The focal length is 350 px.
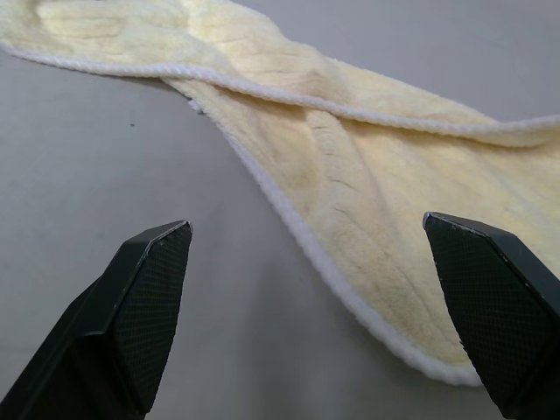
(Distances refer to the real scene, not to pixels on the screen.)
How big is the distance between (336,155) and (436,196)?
60mm

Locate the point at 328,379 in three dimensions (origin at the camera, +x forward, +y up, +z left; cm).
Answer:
(12.4, -6.1, -1.9)

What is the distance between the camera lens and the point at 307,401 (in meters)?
0.12

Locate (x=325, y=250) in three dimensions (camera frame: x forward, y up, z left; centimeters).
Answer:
(15.8, -1.9, -2.3)

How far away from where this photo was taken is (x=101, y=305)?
6.0 cm

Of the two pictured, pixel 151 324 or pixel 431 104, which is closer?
pixel 151 324

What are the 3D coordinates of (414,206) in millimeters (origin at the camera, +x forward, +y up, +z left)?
(184, 2, -74)

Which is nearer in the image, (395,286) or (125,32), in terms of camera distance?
(395,286)

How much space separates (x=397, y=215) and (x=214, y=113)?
0.405 feet

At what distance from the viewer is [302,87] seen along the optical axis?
22.6cm

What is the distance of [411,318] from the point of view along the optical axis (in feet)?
0.46

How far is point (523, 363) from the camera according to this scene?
2.43 inches

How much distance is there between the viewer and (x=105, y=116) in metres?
0.21

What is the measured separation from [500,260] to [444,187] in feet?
0.46

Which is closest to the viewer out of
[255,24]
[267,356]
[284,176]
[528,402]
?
[528,402]

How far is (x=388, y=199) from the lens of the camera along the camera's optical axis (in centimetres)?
18.5

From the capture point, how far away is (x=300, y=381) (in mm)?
123

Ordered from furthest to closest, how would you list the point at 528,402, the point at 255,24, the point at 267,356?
the point at 255,24, the point at 267,356, the point at 528,402

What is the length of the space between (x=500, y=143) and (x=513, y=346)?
0.667ft

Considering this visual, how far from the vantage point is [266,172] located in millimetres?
188

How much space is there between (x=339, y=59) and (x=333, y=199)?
152 mm

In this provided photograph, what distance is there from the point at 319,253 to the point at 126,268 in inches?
4.03

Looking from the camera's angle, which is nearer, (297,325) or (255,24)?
(297,325)
